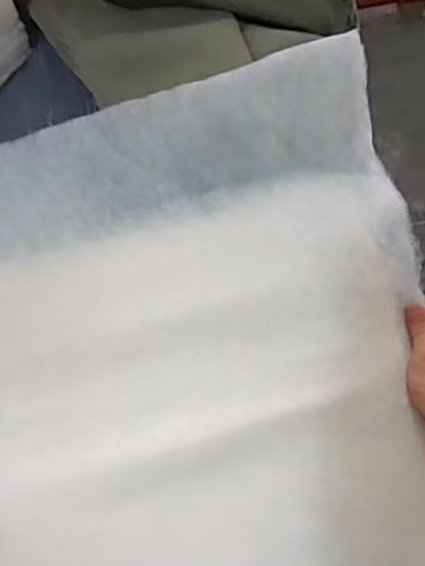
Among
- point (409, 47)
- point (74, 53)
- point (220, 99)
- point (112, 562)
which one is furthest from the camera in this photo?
point (409, 47)

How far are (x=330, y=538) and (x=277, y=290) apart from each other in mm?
239

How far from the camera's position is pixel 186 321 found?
551 millimetres

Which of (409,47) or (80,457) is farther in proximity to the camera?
(409,47)

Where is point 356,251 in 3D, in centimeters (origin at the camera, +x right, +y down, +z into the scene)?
(13.6, -2.6, 56.1)

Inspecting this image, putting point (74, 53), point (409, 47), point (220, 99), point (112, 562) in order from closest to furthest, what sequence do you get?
point (112, 562) → point (220, 99) → point (74, 53) → point (409, 47)

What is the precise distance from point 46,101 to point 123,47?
0.111 m

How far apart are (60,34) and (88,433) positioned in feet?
1.334

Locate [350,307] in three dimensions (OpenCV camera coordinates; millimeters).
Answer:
(132, 27, 555)

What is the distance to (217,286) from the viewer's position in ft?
1.811

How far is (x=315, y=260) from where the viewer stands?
55.1 cm

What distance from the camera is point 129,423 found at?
53.2 cm

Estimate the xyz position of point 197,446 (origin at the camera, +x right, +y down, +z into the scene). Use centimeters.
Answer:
(-1.5, 16.0, 53.1)

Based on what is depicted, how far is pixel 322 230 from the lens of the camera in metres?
0.560

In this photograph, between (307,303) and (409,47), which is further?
(409,47)

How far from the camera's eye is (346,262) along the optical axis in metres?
0.557

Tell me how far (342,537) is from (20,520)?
30.5 cm

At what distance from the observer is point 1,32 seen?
0.620 m

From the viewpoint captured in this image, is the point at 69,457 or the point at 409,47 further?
the point at 409,47

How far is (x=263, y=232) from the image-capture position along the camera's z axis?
1.825 ft

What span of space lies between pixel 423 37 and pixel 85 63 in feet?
3.549

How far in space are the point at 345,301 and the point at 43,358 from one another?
29.5 centimetres

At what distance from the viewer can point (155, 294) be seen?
55.5cm
